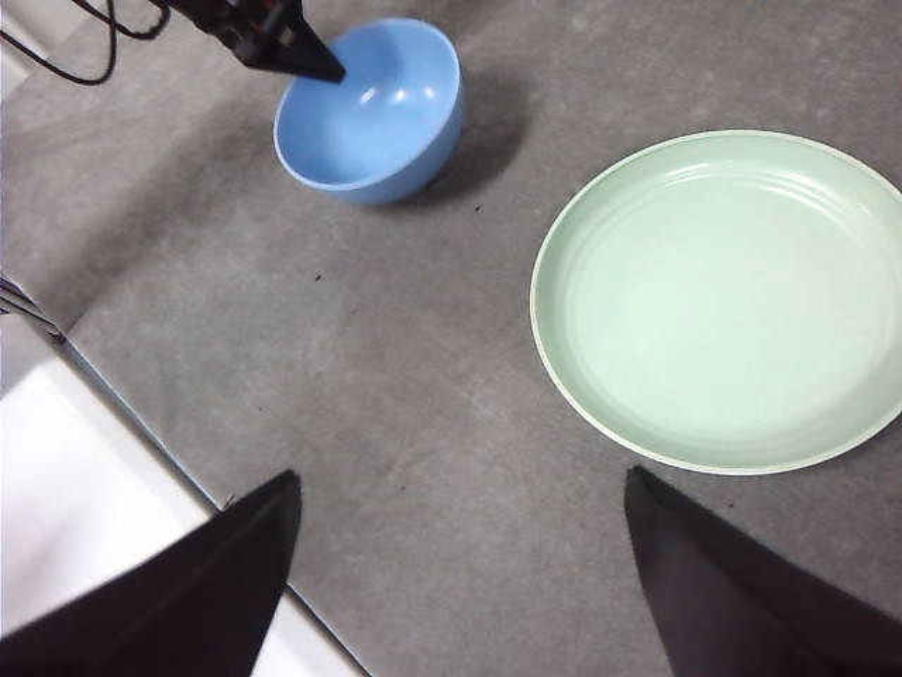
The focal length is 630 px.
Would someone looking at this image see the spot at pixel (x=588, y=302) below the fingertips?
No.
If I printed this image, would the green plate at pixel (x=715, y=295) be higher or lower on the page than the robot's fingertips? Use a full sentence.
In the image, the green plate at pixel (x=715, y=295) appears higher than the robot's fingertips.
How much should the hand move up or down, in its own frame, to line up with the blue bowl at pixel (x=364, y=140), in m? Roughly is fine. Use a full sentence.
The TCP, moving up or down in the tool frame to center on the blue bowl at pixel (x=364, y=140), needs to go 0.04 metres up.
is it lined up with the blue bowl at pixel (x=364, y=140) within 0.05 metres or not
no
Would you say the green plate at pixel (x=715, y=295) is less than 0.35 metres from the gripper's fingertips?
yes
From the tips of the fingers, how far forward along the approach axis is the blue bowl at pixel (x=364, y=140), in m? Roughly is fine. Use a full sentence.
In the gripper's forward direction, the gap from the tips to the blue bowl at pixel (x=364, y=140) measures 0.39 metres.
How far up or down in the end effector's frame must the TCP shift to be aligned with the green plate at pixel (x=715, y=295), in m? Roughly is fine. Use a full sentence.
The up/down move of the end effector in its own frame that lines it up with the green plate at pixel (x=715, y=295) is 0.03 metres down.
